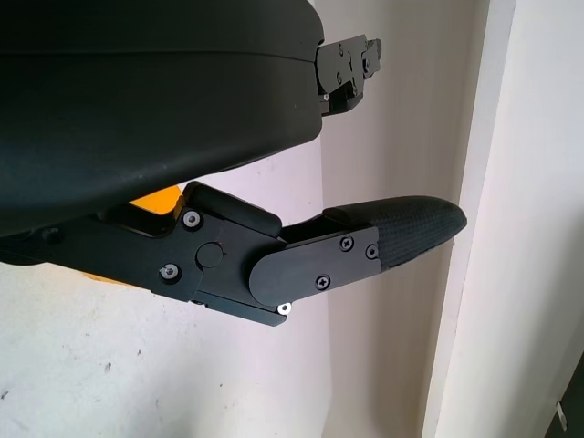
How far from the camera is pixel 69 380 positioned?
17.6 centimetres

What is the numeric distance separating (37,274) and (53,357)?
4.2 cm

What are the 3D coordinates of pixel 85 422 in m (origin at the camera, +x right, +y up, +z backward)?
(-0.108, -0.108, -0.186)

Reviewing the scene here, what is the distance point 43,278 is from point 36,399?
0.05 metres

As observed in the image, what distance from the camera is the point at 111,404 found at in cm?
20.5

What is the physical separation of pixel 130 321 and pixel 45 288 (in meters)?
0.07

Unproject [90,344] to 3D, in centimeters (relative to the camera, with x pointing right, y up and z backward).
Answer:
(-10.6, -6.8, -18.7)

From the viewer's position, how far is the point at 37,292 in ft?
0.52

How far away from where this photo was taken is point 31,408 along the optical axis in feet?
0.52

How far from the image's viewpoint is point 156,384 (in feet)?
0.80

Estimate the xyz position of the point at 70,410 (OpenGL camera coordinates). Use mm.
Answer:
(-110, -97, -177)

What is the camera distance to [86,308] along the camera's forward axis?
0.599 feet

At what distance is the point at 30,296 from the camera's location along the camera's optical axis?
0.508 feet

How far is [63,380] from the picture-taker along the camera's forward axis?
17.2cm

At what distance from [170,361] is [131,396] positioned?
3.9cm

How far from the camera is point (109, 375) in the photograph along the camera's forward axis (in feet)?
0.66
